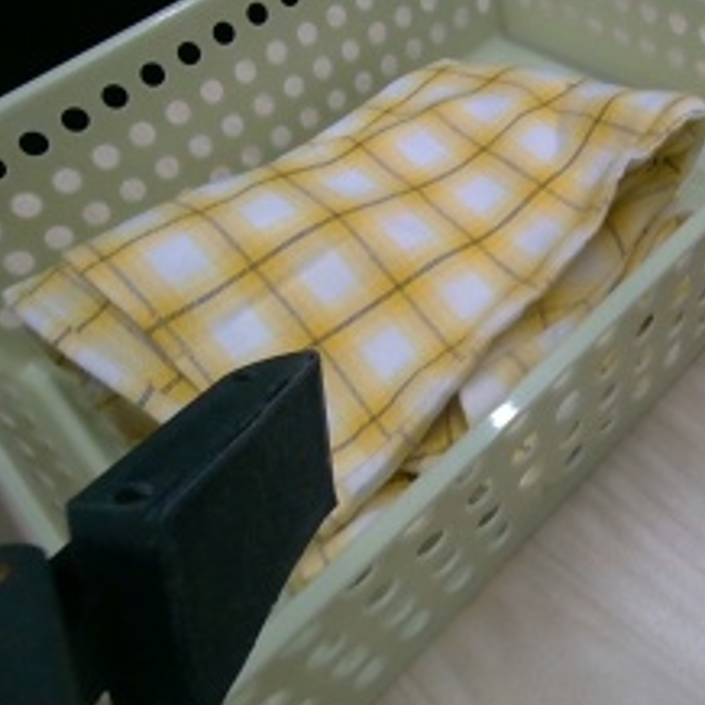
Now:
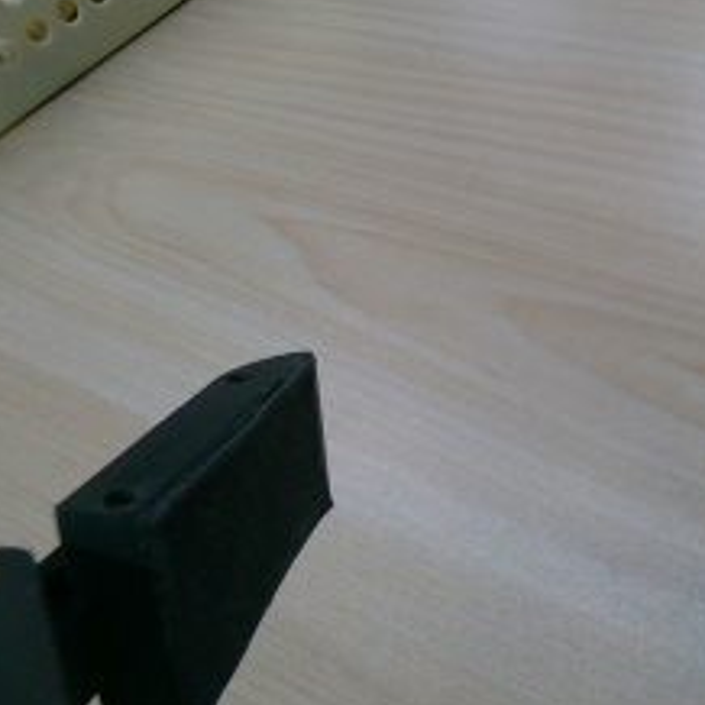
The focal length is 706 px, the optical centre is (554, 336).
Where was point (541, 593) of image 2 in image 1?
out of view
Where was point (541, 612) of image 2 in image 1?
out of view
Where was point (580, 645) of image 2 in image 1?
out of view
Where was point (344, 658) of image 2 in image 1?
out of view
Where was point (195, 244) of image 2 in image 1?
out of view
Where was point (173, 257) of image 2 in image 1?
out of view
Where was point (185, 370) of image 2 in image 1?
out of view
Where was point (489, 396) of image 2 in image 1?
out of view
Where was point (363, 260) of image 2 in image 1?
out of view
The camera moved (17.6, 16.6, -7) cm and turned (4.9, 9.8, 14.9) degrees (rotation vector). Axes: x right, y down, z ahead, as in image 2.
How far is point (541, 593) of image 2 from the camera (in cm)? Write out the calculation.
Match in image 1: out of view, so can't triangulate
Depth by eye: about 13.6 cm
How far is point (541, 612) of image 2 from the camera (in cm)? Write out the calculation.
Match in image 1: out of view, so can't triangulate
Depth by eye: about 13.4 cm
